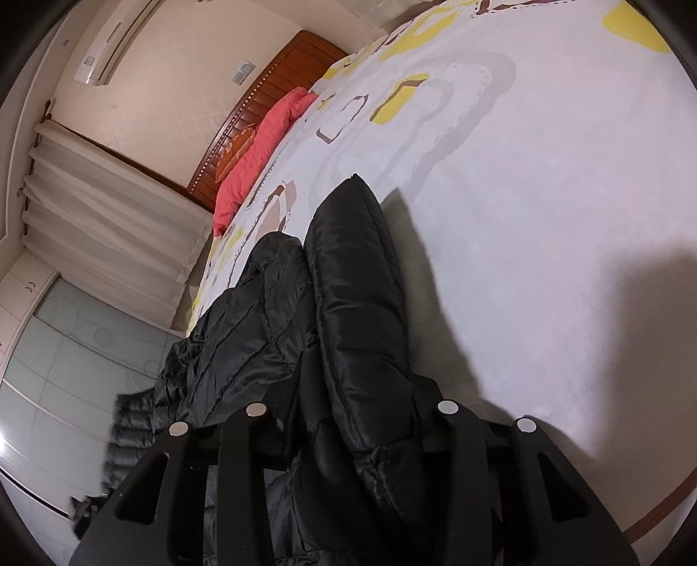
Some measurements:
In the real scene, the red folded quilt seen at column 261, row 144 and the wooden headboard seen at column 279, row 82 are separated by 61.2cm, point to point.
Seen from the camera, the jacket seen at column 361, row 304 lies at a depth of 10.9cm.
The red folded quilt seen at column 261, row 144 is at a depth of 104.7cm.
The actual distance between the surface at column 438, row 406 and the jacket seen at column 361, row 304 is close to 5.0cm.
